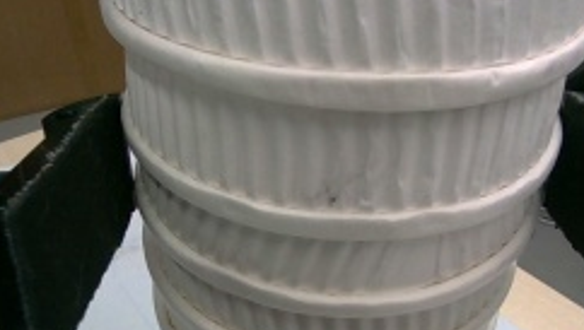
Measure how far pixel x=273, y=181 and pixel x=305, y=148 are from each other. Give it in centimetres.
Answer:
0.6
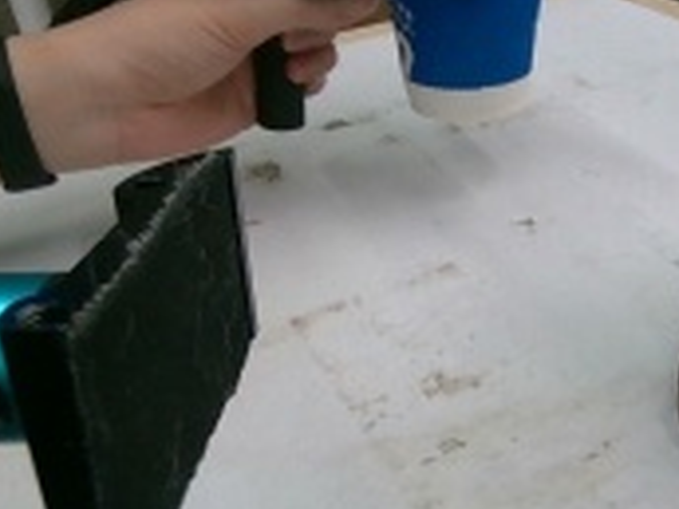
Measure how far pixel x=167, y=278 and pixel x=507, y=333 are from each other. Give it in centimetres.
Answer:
25.5
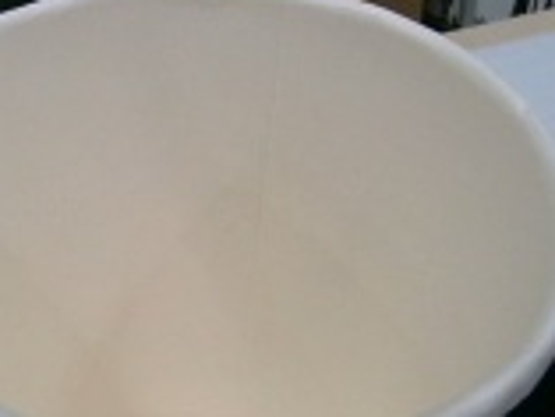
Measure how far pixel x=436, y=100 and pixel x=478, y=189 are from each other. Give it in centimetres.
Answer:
1.1
